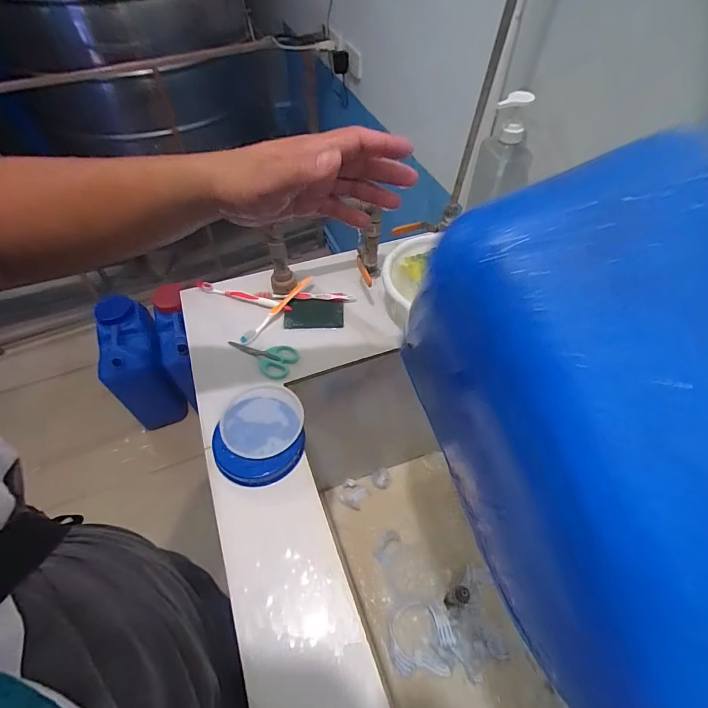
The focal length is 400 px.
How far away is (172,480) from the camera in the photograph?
4.702 ft

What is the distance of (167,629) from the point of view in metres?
0.338

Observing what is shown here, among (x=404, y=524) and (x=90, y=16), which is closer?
(x=404, y=524)

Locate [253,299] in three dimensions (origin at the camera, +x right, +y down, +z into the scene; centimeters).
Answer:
(-18.1, -9.7, 71.1)

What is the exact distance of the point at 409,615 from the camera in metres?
0.779

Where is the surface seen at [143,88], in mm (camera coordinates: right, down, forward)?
(-729, -921, 1376)

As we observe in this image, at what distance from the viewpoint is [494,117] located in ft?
2.253

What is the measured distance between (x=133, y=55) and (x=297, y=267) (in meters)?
1.191

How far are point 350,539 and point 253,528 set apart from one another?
1.419 feet

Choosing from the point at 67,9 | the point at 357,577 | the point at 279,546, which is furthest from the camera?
the point at 67,9

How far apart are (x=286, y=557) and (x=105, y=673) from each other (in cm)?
21.2

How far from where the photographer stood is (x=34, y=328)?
178.3cm

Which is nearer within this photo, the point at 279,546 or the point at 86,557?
the point at 86,557

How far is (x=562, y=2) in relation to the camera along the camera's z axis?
22.47 inches

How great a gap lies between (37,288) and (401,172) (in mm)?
2130

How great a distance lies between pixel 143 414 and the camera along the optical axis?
4.991 ft

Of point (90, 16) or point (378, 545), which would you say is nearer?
point (378, 545)

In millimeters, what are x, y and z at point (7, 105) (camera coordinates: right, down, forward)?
(-1053, -754, 1205)

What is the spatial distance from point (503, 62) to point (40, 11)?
161.8 centimetres

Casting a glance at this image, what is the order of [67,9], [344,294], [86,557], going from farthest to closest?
1. [67,9]
2. [344,294]
3. [86,557]

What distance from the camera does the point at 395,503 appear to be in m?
0.896

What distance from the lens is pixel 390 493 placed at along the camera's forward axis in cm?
90.8

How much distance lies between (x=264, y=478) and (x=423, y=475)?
514 millimetres
